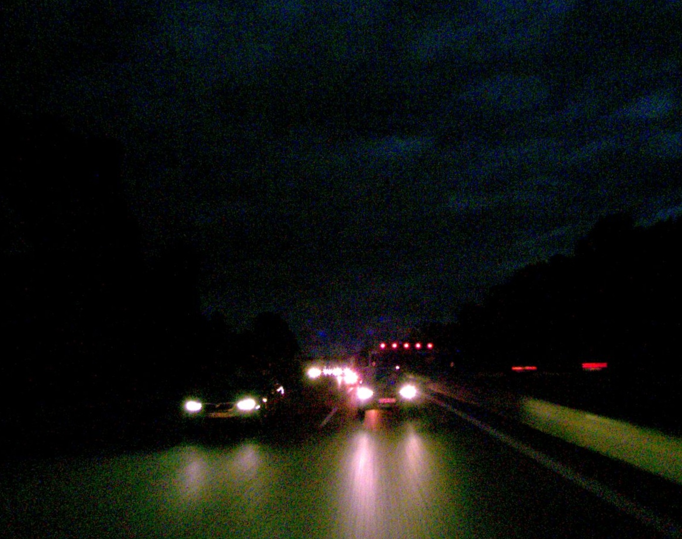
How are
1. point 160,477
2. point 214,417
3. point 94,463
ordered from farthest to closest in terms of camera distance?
point 214,417 → point 94,463 → point 160,477

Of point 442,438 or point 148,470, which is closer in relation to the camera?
point 148,470

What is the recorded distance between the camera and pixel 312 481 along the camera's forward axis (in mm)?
7314

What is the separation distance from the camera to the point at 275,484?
7.25 metres

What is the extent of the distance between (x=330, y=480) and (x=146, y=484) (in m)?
2.75

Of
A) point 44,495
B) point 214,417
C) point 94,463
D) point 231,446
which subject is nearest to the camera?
point 44,495

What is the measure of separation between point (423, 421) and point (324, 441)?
13.6ft

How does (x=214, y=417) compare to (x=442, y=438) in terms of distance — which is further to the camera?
(x=214, y=417)

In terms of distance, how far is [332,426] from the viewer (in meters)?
14.0

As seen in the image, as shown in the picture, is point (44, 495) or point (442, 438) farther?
point (442, 438)

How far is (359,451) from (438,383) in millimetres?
20361

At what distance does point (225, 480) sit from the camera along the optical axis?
762 centimetres

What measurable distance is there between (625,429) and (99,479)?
319 inches

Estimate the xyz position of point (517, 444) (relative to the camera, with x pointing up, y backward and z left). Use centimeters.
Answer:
(-335, -983, -346)

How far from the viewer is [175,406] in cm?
2361

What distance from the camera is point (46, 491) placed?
7416 millimetres

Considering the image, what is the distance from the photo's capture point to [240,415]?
1277 centimetres

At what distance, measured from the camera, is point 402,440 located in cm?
1105

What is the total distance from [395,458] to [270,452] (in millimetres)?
2650

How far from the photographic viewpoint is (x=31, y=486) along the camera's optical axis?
7756 mm

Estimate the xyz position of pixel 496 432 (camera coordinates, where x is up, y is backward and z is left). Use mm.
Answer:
(-3651, -11527, -3541)

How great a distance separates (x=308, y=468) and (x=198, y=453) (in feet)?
9.67

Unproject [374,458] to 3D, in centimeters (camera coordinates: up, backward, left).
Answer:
(-327, -894, -58)
